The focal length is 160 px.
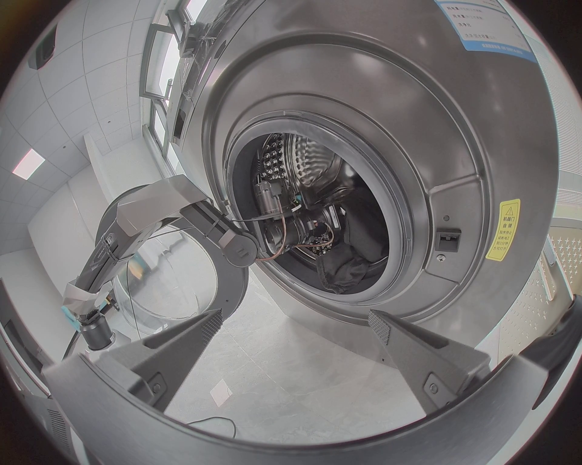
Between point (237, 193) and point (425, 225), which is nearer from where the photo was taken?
point (425, 225)

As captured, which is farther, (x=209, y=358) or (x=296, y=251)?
(x=209, y=358)

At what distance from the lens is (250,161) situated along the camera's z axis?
0.260 metres

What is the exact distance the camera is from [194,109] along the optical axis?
0.637ft

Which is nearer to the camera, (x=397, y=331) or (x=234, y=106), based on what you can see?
(x=397, y=331)

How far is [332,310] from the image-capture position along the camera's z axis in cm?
31.4

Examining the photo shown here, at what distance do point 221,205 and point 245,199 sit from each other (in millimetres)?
81

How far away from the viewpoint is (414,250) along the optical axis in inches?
5.03

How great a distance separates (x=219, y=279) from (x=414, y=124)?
44.6cm

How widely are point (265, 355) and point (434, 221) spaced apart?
26.28 inches

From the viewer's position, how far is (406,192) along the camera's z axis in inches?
4.21

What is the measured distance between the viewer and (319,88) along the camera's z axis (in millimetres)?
99

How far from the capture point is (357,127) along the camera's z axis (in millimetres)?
104

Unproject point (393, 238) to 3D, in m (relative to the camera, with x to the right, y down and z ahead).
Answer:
(0.098, 0.006, 0.136)

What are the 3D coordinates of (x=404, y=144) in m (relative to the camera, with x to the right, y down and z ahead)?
(0.081, -0.064, 0.089)

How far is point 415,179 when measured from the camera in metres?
0.098

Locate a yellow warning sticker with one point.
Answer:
[503,229]

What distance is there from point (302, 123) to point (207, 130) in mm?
192
